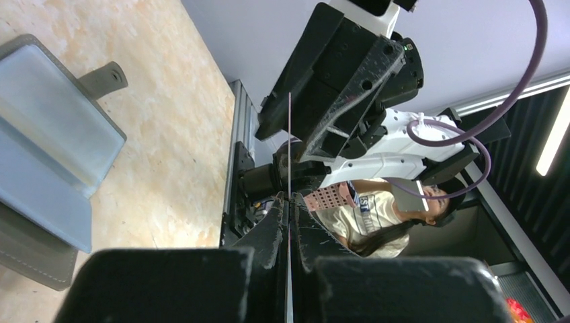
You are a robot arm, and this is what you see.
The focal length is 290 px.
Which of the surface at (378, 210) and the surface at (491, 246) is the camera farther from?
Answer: surface at (491, 246)
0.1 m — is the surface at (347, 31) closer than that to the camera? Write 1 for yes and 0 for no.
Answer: 0
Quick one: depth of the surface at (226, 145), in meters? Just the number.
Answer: 0.526
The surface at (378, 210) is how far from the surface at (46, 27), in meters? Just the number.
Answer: 1.351
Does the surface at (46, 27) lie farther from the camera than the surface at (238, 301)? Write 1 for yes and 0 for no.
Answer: 1
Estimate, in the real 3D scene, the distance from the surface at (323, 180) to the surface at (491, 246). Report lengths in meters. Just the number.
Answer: 4.185
